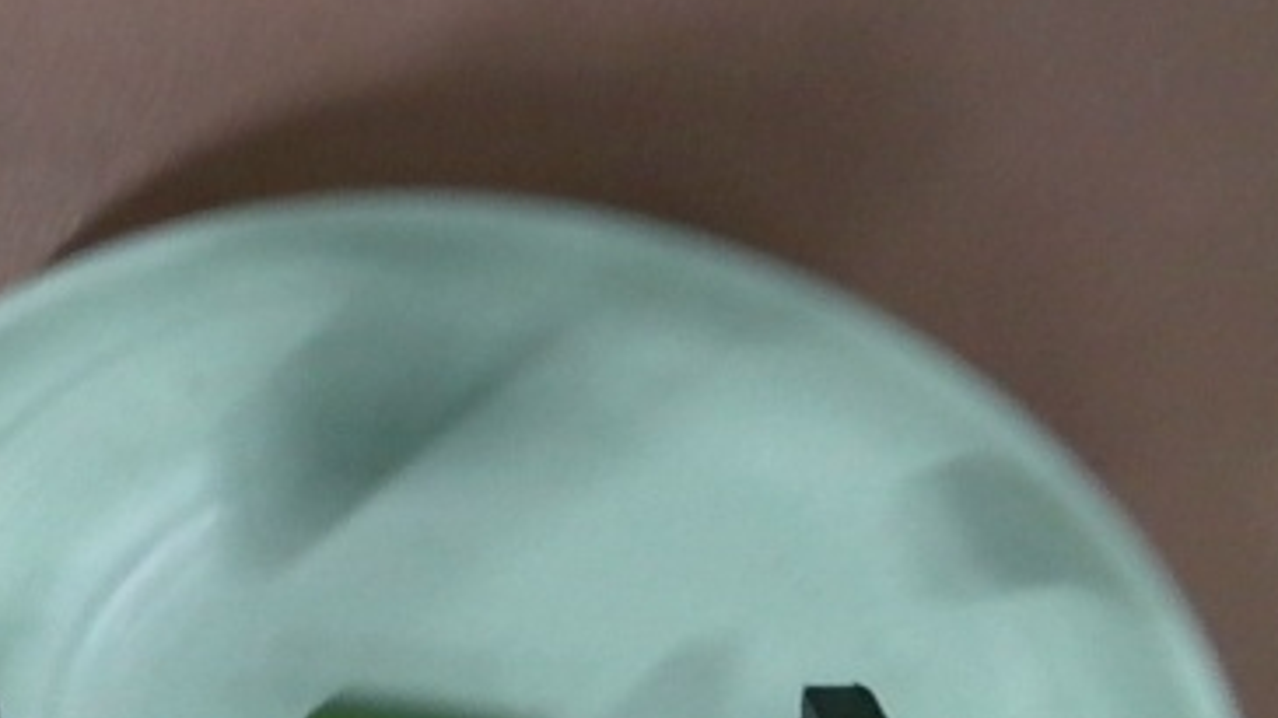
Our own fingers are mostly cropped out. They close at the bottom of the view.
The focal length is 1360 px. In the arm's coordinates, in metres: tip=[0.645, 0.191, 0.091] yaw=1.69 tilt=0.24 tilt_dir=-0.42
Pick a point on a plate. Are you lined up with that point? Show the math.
Plate: at (71, 492)
Where the gripper would land: (476, 457)
Error right in the picture ≈ -0.068 m
Error up in the picture ≈ -0.007 m
Picture right, in the arm's axes = (cos(yaw), sin(yaw)) = (cos(1.69), sin(1.69)) = (-0.119, 0.993)
Picture up, in the arm's axes = (-sin(yaw), cos(yaw)) = (-0.993, -0.119)
Move = error right · picture right + error up · picture up = -0.068 · (-0.119, 0.993) + (-0.007) · (-0.993, -0.119) = (0.015, -0.067) m
New position = tip + move = (0.645, 0.191) + (0.015, -0.067) = (0.660, 0.124) m
Distance to move = √(0.015² + (-0.067)²) = 0.069 m
Lined up (within 0.02 m)? 0.069 ≥ 0.02, so no
